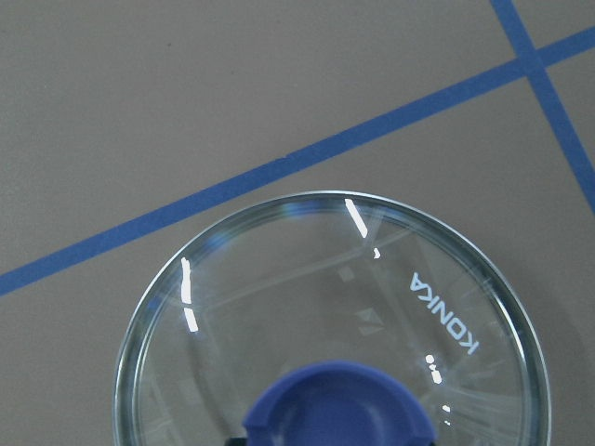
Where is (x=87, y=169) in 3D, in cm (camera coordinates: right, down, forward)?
(-10.8, -2.8, 22.2)

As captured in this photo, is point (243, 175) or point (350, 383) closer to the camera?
point (350, 383)

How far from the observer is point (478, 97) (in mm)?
215

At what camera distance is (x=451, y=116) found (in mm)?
215

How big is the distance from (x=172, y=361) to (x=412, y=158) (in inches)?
6.05

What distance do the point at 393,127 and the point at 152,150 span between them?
4.85 inches

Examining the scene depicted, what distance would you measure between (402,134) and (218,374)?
14.8 centimetres

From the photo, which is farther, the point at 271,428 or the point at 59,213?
the point at 59,213

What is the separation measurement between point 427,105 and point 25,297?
22.6 centimetres

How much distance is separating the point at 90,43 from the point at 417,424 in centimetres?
23.6

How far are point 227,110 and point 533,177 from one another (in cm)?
15.6

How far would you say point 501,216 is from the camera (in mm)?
211

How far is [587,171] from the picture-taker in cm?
21.0

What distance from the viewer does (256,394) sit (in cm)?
20.6

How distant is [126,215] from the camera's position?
0.220 meters

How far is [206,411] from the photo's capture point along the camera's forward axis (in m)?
0.206

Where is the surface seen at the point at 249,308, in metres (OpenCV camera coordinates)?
(-0.023, 0.041, 0.208)

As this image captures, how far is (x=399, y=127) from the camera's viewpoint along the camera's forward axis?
21.6 cm

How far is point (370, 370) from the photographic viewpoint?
0.156 m

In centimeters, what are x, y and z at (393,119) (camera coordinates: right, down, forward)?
(4.8, -5.3, 21.6)

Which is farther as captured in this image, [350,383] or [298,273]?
[298,273]
